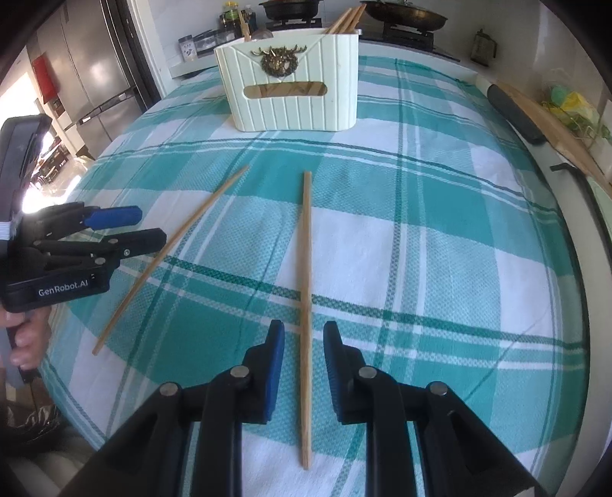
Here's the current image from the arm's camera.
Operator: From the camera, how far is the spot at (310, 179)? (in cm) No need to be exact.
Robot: around 21 centimetres
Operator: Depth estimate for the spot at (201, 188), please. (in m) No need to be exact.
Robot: around 0.22 metres
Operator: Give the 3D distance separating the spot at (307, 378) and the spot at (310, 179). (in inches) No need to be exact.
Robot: around 7 inches
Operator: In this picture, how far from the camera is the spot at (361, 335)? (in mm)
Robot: around 140 millimetres
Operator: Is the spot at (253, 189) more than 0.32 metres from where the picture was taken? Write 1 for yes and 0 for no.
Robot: 0
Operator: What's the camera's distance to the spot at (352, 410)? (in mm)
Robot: around 65 millimetres
